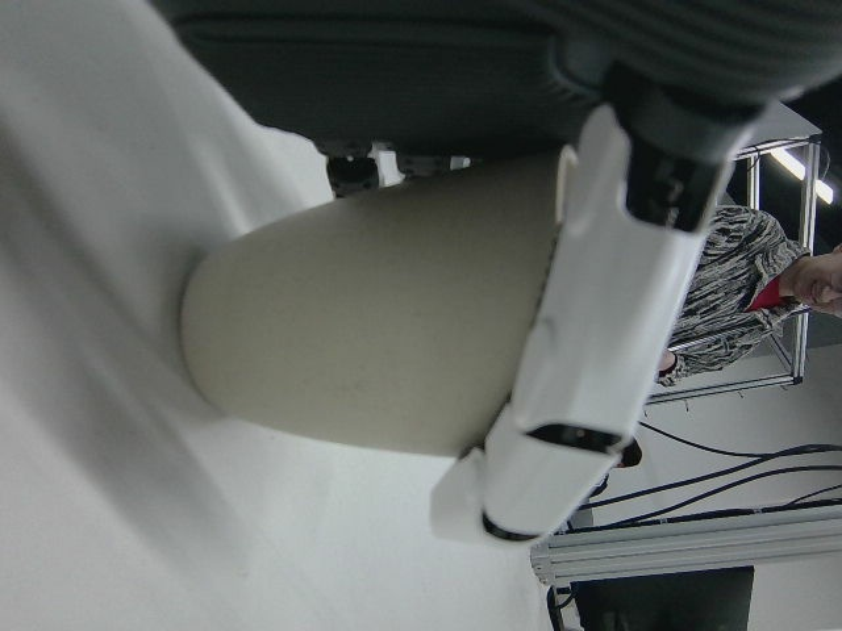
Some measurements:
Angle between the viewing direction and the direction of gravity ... 77 degrees
